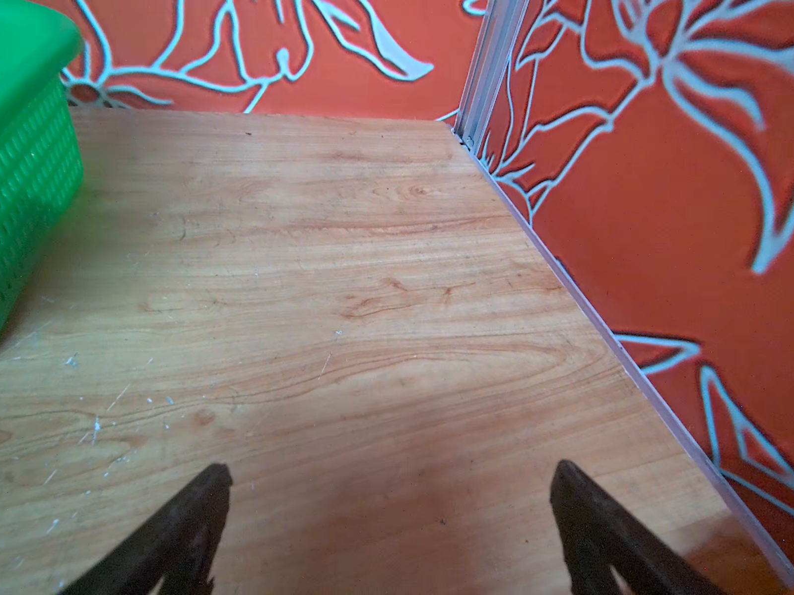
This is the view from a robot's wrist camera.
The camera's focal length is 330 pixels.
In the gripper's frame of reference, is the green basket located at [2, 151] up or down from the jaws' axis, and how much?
7.1 cm up in the tool frame.
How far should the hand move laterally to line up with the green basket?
My estimate is 20.6 cm left.
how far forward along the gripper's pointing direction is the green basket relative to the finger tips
About 12.3 cm.
